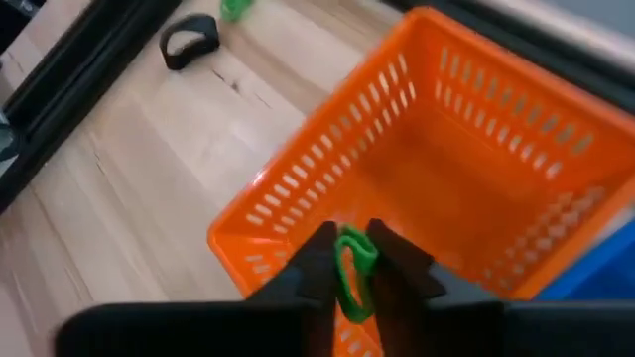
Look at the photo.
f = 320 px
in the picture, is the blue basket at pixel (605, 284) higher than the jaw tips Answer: no
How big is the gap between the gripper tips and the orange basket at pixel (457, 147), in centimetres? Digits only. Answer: 10.5
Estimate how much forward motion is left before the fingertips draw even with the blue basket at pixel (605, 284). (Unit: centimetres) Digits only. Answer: 2.4
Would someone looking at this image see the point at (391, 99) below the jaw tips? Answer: no
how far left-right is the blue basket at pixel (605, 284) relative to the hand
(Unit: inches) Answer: right by 4.6
